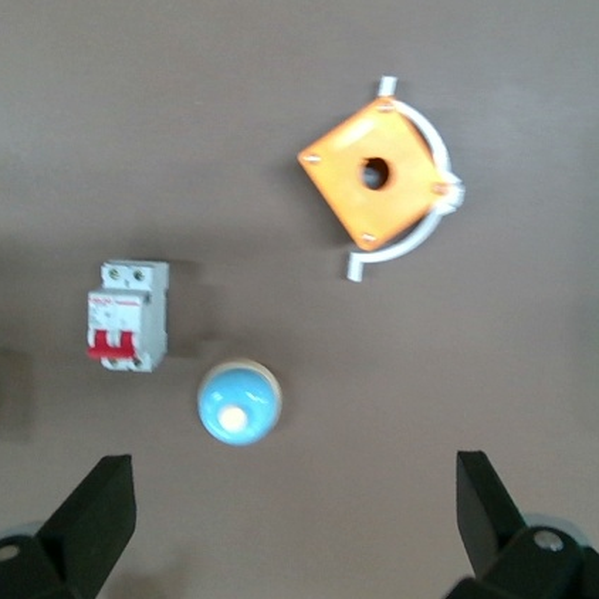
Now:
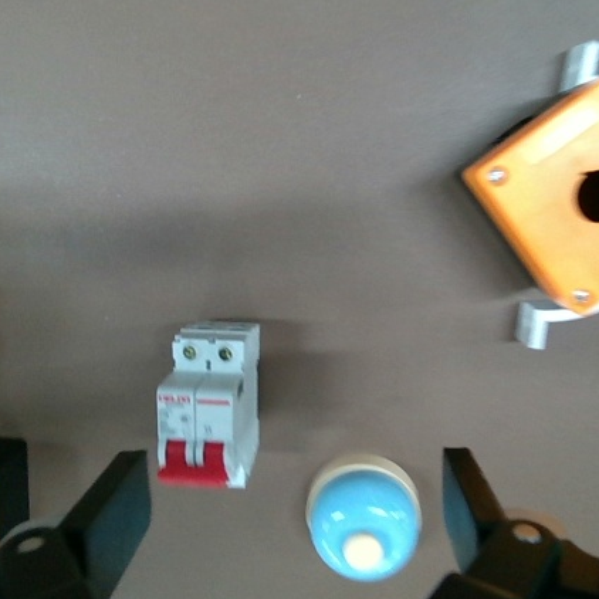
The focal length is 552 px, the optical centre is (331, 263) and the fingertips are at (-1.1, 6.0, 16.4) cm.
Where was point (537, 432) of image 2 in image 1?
[360, 343]
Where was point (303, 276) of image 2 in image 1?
[199, 229]
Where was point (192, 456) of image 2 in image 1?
[112, 340]
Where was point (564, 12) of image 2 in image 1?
[377, 54]
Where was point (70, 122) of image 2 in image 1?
[34, 114]
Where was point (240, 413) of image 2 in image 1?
[147, 315]
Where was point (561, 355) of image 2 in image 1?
[374, 287]
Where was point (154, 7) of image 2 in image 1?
[98, 36]
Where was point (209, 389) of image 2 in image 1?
[125, 294]
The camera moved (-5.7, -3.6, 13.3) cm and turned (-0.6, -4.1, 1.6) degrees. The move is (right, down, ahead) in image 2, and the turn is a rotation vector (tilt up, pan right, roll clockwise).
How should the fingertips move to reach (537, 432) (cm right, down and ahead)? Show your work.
Same point in image 1: (360, 343)
Lens distortion: small
With the camera's turn undone = (360, 343) rotated by (0.6, 4.1, -1.6) degrees = (402, 336)
Parallax in x = 402 − 537 = -135 px
Pixels from centre = 402 − 331 = 71 px
Depth = (focal length × move right − pixels from centre × move ahead) ÷ parallax = (552 × (-5.7) − 71 × 13.3) ÷ (-135) = (-3146.4 − 944.3) ÷ (-135) = -4090.7 ÷ (-135) = 30.3 cm
Right of the camera ≈ 11.4 cm
Down from the camera ≈ 9.4 cm
Offset = (right, down, depth) − fingertips = (11.4, 9.4, 30.3) − (-1.1, 6.0, 16.4) = (12.5, 3.4, 13.9) cm
If I closed now, would that point be between the fingertips? no
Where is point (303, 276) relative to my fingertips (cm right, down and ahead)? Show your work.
Same point in image 1: (199, 229)
Lens distortion: small
With the camera's turn undone = (199, 229) rotated by (0.6, 4.1, -1.6) degrees = (239, 227)
Parallax in x = 239 − 303 = -64 px
Pixels from centre = 239 − 331 = -92 px
Depth = (focal length × move right − pixels from centre × move ahead) ÷ parallax = (552 × (-5.7) − (-92) × 13.3) ÷ (-64) = (-3146.4 − (-1223.6)) ÷ (-64) = -1922.8 ÷ (-64) = 30.0 cm
Right of the camera = (x − centre x) × depth ÷ focal length = (303 − 331) × 30.0 ÷ 552 = -1.5 cm
Down from the camera = (y − centre y) × depth ÷ focal length = (276 − 263) × 30.0 ÷ 552 = 0.7 cm
Offset = (right, down, depth) − fingertips = (-1.5, 0.7, 30.0) − (-1.1, 6.0, 16.4) = (-0.4, -5.3, 13.6) cm
If I closed now, would that point be between the fingertips? no
